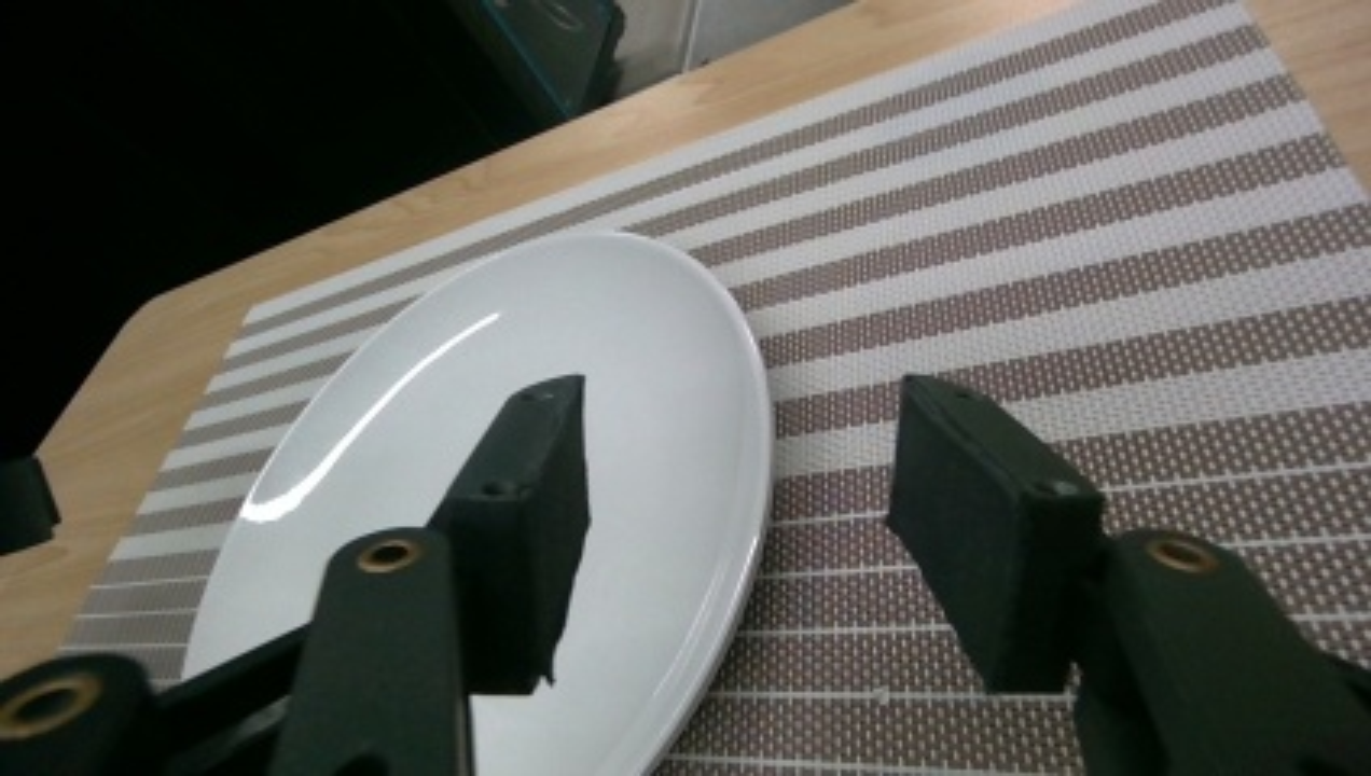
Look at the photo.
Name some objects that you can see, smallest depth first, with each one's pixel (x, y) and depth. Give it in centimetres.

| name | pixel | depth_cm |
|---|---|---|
| striped placemat | [1126, 227] | 16.7 |
| white plate | [677, 396] | 19.7 |

